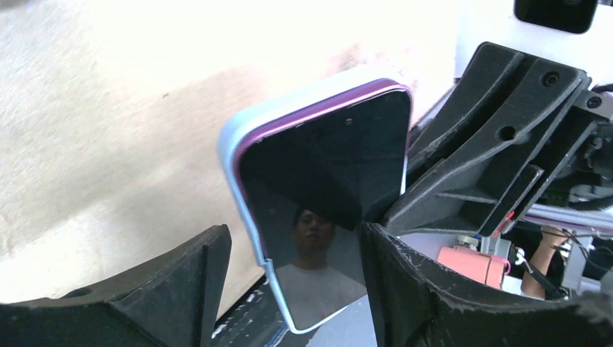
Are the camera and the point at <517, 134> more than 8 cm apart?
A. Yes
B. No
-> A
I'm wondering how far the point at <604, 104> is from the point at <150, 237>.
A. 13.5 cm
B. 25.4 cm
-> B
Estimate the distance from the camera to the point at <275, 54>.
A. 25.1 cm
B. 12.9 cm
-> A
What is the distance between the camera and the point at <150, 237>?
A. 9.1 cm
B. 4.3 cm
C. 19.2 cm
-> C
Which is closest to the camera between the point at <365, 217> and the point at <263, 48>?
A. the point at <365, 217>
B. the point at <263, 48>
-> A
